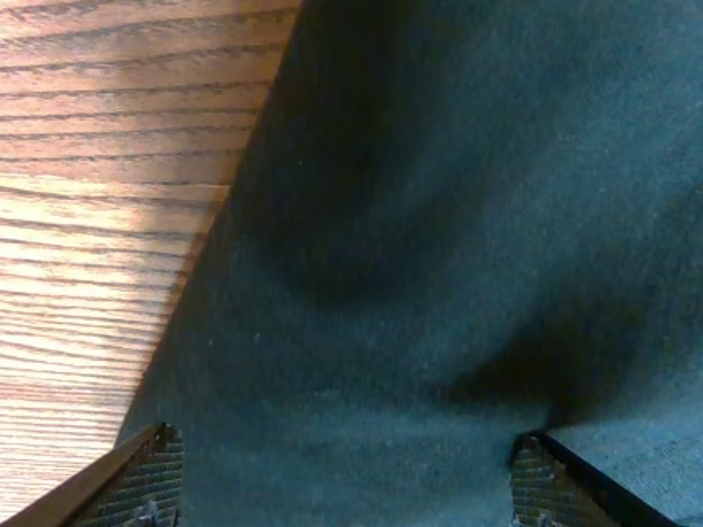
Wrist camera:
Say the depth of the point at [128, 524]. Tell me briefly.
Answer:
Around 0.075 m.
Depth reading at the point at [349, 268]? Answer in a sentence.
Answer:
The point at [349, 268] sits about 0.128 m away.
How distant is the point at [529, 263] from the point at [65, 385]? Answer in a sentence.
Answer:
I'd say 0.150 m.
